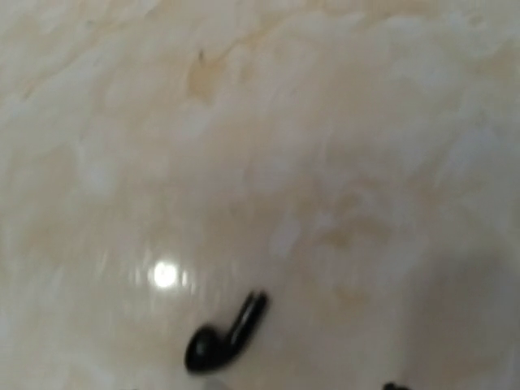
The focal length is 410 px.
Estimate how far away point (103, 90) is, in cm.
15.3
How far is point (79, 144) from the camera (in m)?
0.148
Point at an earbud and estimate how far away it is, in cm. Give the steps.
Location: (212, 351)
Endpoints: (185, 365), (264, 311)
Size in pixels = √((264 − 185)² + (365 − 311)²) = 96 px
True size ≈ 3.0 cm
Depth = focal length × true size / size in pixels = 410 × 3.0 / 96 = 12.8 cm
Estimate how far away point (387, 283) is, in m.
0.124
